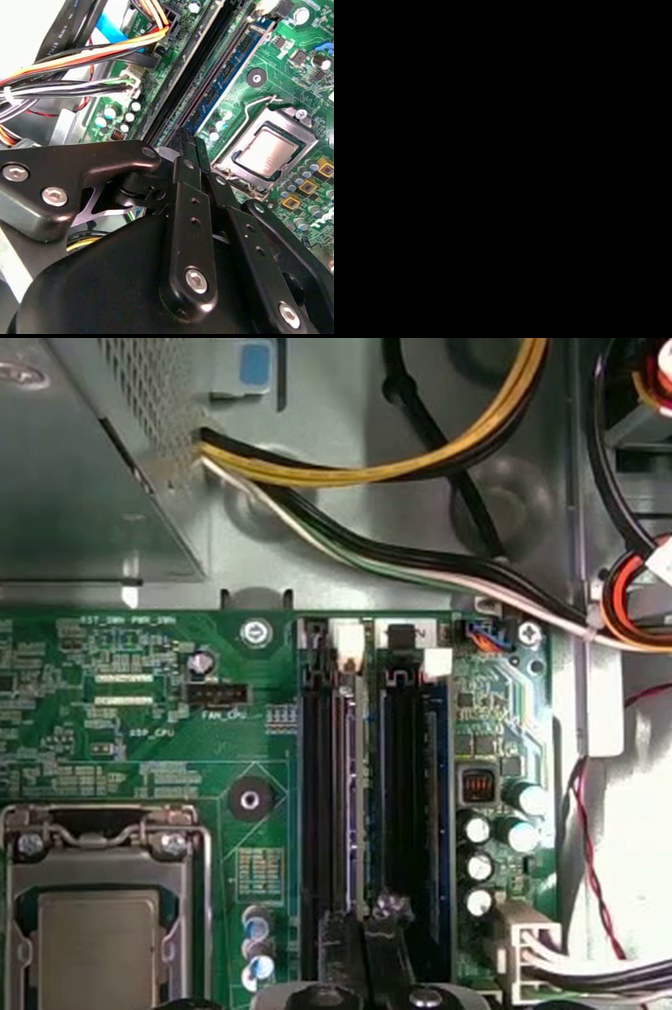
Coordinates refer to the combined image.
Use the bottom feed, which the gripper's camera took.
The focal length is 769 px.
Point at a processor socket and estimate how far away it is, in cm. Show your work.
Position in the image: (95, 955)
Edges: (4, 938), (210, 934)
Apparent size = √((210 - 4)² + (938 - 934)²) = 206 px
Real size ≈ 5.1 cm
Depth = focal length · real size / apparent size = 769 · 5.1 / 206 = 19.0 cm
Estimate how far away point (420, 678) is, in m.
0.190
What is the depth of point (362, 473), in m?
0.175
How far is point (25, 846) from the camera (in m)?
0.193
